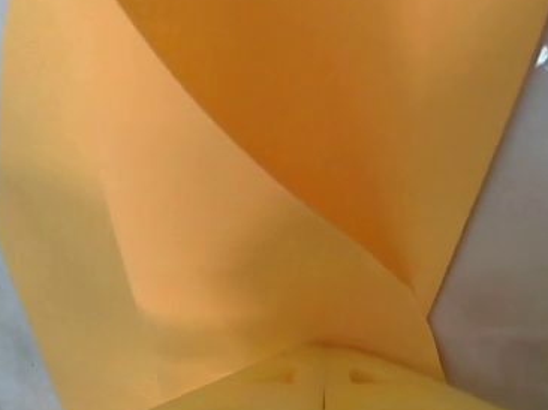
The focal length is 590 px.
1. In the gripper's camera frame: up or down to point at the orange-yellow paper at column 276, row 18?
up
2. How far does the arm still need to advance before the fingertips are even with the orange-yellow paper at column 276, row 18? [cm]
1.4
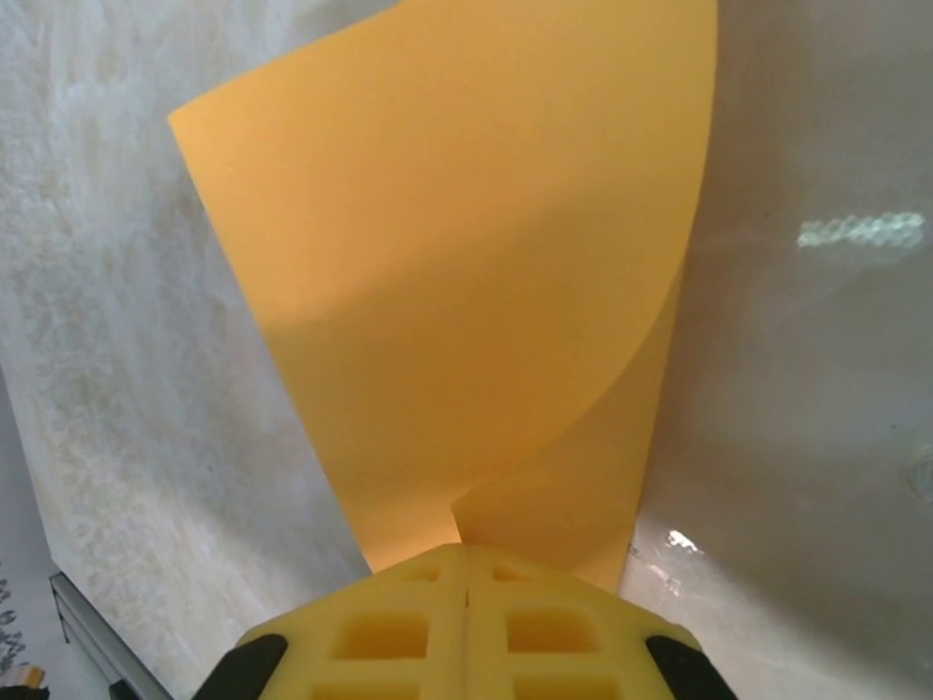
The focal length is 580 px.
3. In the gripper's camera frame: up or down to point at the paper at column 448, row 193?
up
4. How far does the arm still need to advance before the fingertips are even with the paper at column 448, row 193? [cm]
3.6
